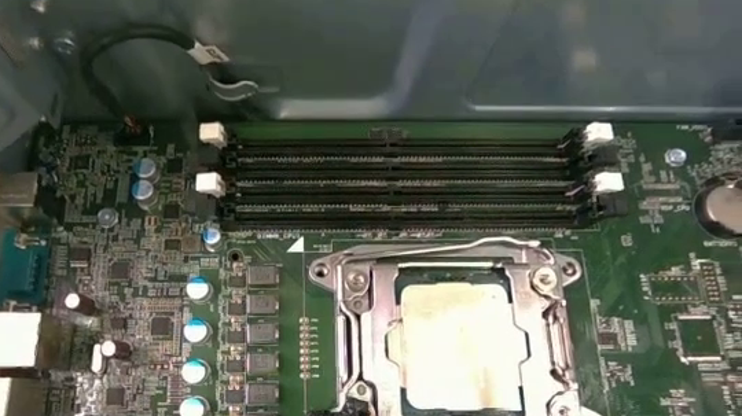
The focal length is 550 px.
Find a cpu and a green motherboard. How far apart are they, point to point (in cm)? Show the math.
Cpu: at (458, 345), depth ≈ 19.0 cm
Green motherboard: at (138, 295), depth ≈ 20.2 cm
Gap across the image ≈ 11.7 cm
Depth gap = 20.2 − 19.0 = 1.2 cm
Total distance = √(gap across the image² + depth gap²) = √(11.7² + 1.2²) = 11.8 cm
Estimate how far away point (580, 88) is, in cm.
20.7
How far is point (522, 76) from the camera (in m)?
0.20
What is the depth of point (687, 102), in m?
0.22
